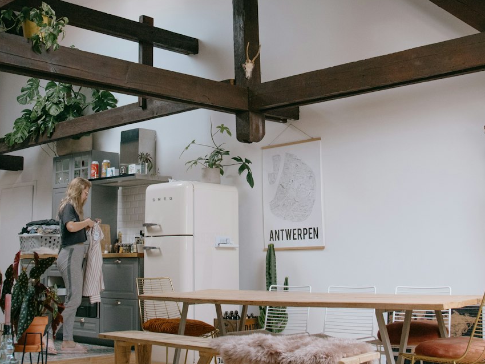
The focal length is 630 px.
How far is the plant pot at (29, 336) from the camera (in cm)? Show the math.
Endpoints: (36, 316), (36, 352)
Physical size ~ 17.3 cm
Size in pixels = 352 - 316 = 36 px
Depth = focal length * physical size / size in pixels = 630 * 17.3 / 36 = 302.8 cm
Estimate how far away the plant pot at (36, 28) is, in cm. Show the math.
Endpoints: (21, 24), (50, 24)
Physical size ~ 20.6 cm
Size in pixels = 50 - 21 = 29 px
Depth = focal length * physical size / size in pixels = 630 * 20.6 / 29 = 447.5 cm
